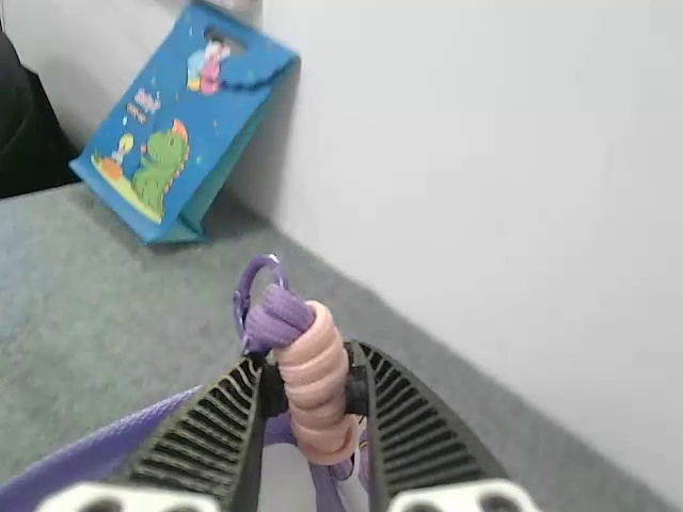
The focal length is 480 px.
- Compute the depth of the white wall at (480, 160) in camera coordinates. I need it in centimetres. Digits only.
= 45.9
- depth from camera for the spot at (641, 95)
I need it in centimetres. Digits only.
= 36.9
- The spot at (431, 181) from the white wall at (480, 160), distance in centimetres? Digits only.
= 5.7
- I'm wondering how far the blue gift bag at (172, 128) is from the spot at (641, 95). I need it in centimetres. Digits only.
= 48.5
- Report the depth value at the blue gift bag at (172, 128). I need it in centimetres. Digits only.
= 57.8
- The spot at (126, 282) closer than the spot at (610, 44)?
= no
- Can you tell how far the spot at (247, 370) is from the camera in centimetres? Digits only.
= 11.1
